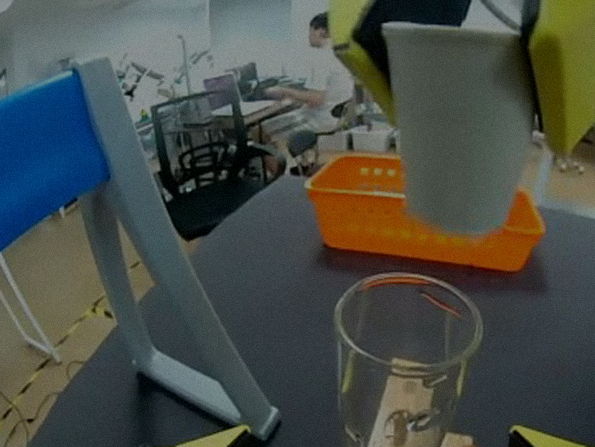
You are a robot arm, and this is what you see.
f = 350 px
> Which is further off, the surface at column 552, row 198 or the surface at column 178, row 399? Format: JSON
{"answer": "surface at column 552, row 198"}
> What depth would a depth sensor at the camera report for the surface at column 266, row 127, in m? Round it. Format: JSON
{"answer_m": 2.7}
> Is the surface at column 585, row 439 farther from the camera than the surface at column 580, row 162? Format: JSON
{"answer": false}
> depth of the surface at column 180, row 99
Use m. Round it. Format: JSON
{"answer_m": 1.5}
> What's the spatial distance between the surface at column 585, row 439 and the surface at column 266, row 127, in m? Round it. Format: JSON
{"answer_m": 2.7}
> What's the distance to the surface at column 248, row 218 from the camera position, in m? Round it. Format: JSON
{"answer_m": 0.6}
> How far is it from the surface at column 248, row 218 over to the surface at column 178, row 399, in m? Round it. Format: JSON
{"answer_m": 0.3}
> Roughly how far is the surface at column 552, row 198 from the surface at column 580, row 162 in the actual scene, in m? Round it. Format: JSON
{"answer_m": 2.1}
